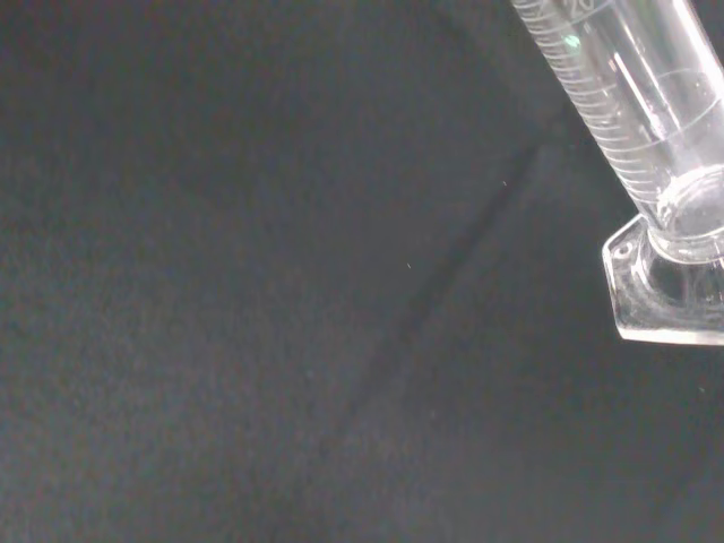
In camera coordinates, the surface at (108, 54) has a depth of 25 cm.
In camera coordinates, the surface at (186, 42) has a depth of 26 cm.
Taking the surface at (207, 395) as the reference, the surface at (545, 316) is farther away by 7 cm.
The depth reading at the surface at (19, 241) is 25 cm.
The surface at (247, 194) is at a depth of 28 cm.
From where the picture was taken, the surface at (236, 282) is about 29 cm away.
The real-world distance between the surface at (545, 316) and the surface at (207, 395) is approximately 17 cm.
